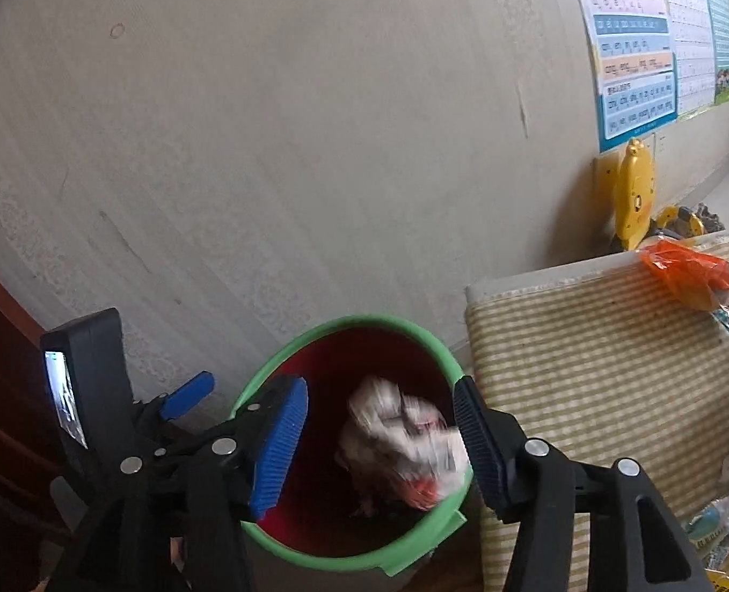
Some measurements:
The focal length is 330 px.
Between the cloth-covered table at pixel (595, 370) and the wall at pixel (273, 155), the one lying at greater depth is the wall.
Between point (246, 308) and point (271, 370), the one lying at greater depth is point (246, 308).
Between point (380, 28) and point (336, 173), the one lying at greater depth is point (336, 173).
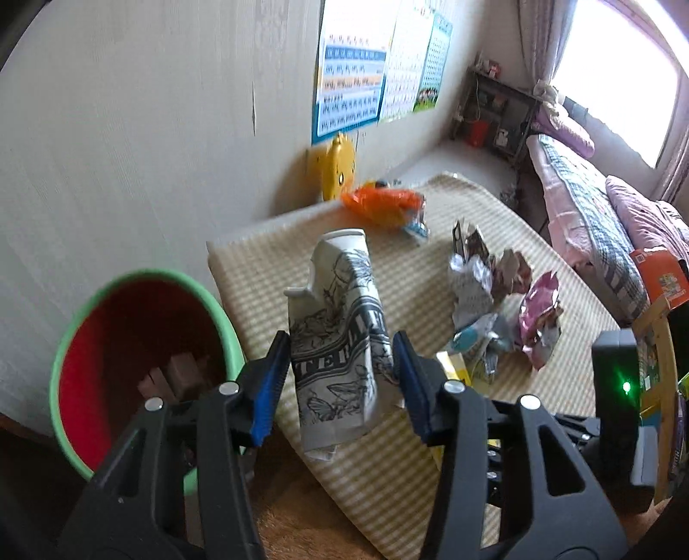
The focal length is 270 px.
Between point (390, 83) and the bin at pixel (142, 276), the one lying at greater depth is point (390, 83).
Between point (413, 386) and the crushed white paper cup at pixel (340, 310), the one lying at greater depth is the crushed white paper cup at pixel (340, 310).
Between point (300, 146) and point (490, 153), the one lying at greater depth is point (490, 153).
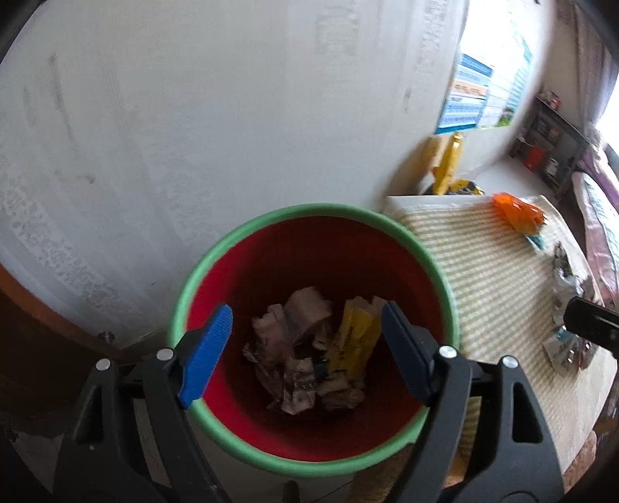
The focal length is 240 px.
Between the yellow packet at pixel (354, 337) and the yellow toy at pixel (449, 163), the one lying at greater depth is the yellow toy.
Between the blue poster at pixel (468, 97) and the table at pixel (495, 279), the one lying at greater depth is the blue poster.
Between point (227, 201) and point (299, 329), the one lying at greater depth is point (227, 201).
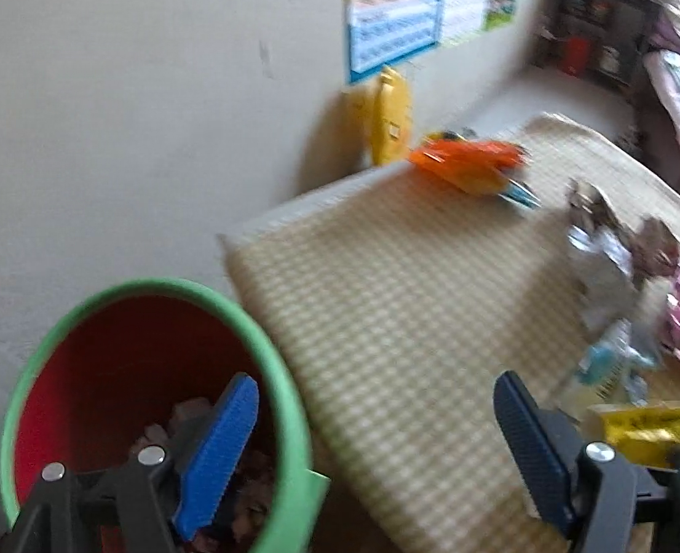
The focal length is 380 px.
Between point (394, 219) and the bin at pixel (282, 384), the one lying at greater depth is point (394, 219).
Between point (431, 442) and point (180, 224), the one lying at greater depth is point (180, 224).
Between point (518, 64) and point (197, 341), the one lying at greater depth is point (518, 64).
